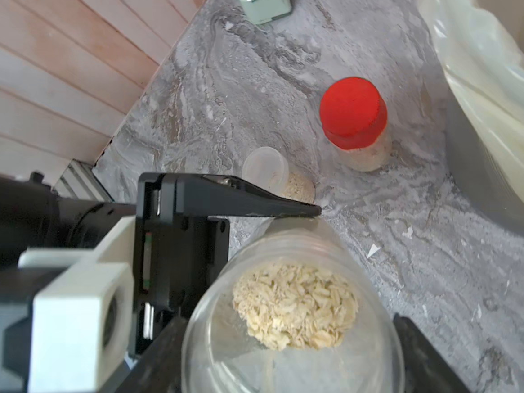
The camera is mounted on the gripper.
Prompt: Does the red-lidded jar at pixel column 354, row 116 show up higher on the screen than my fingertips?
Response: Yes.

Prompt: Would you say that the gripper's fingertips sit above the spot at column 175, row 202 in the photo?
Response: No.

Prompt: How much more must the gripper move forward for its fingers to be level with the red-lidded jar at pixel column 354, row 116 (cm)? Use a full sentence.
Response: The along-axis distance from the fingertips to the red-lidded jar at pixel column 354, row 116 works out to 23.5 centimetres.

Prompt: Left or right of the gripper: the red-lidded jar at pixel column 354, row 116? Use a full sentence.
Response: Horizontally, the red-lidded jar at pixel column 354, row 116 is offset from the gripper to the right.

